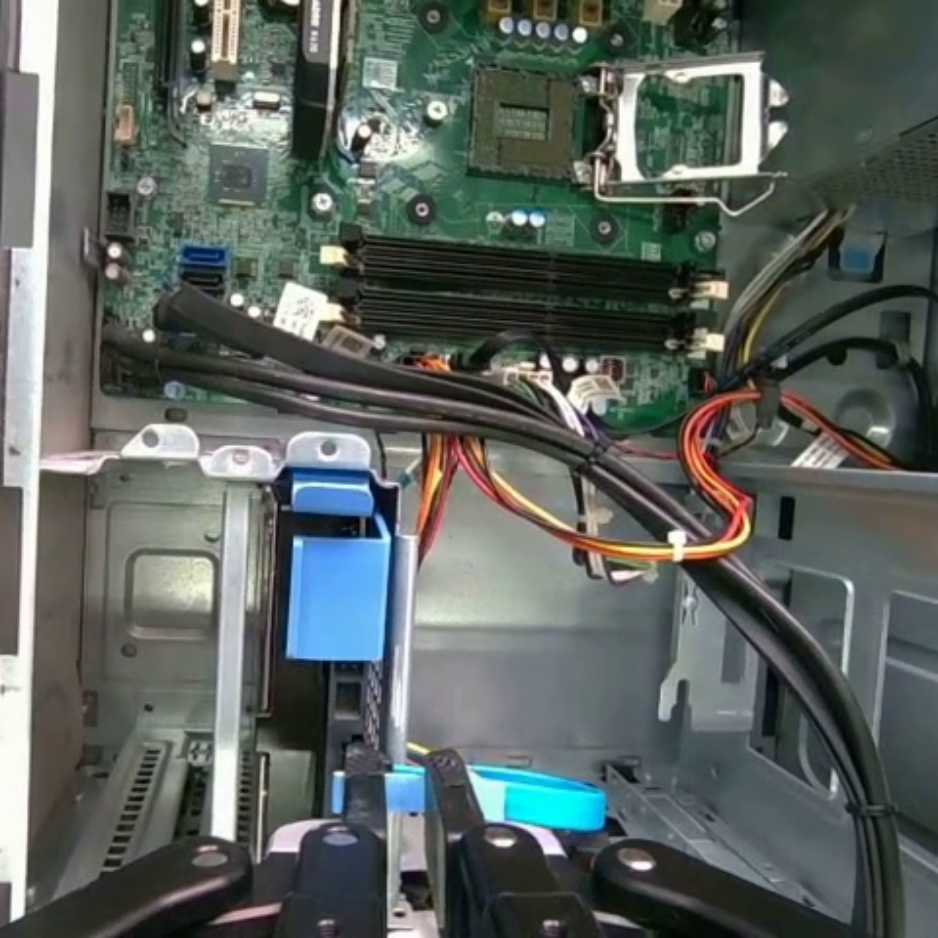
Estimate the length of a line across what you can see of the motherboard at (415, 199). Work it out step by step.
True span: about 24.3 cm
Endpoints: (107, 183), (717, 215)
Span in the image = sqrt((717 - 107)^2 + (215 - 183)^2) = 611 px
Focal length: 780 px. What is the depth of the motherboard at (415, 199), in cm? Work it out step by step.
Depth = focal length * true span / span in the image = 780 * 24.3 / 611 = 31.0 cm
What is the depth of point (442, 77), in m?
0.301
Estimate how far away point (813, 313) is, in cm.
32.8
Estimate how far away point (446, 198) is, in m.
0.302
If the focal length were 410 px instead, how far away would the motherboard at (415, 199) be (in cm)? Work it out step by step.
Depth = focal length * true span / span in the image = 410 * 24.3 / 611 = 16.3 cm
